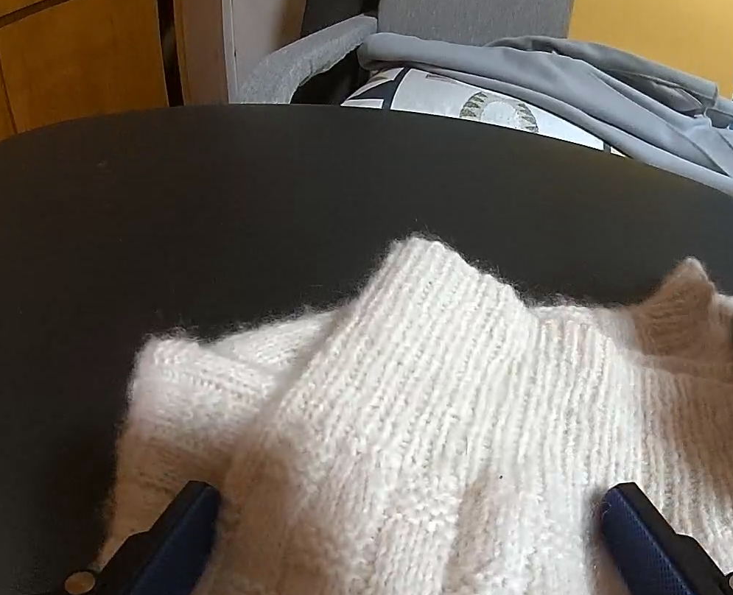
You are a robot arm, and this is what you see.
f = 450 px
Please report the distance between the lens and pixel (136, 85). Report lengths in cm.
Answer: 83.6
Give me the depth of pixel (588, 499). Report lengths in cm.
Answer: 10.7
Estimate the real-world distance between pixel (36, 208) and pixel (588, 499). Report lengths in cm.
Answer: 36.3
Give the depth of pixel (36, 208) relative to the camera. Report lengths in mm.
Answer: 262
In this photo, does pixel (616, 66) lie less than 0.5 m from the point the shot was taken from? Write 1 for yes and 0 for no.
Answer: 0
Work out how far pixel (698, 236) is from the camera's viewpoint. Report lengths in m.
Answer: 0.244
